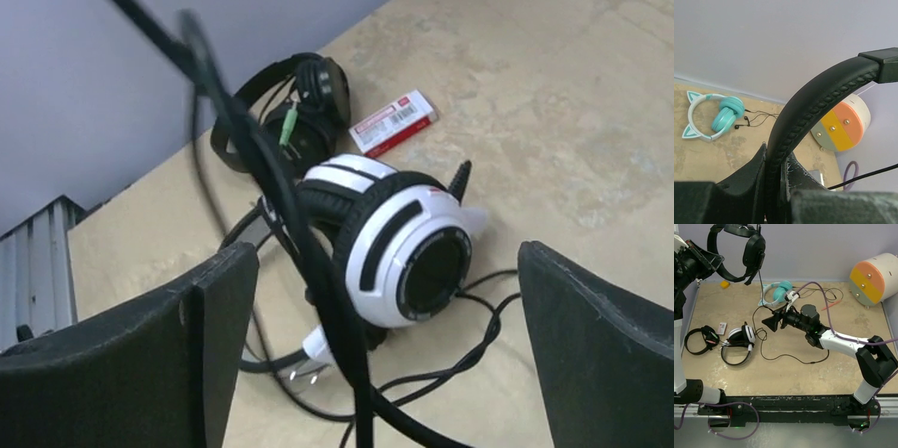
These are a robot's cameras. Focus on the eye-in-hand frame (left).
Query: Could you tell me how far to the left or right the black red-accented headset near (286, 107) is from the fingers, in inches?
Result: Relative to the jaws, the side-to-side position of the black red-accented headset near (286, 107) is 3.6 inches left.
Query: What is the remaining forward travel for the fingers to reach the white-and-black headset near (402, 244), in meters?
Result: In the gripper's forward direction, the gap from the tips to the white-and-black headset near (402, 244) measures 0.088 meters.
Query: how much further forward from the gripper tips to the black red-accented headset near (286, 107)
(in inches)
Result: Along the gripper's pointing direction, the black red-accented headset near (286, 107) lies ahead of the fingertips by 10.4 inches.
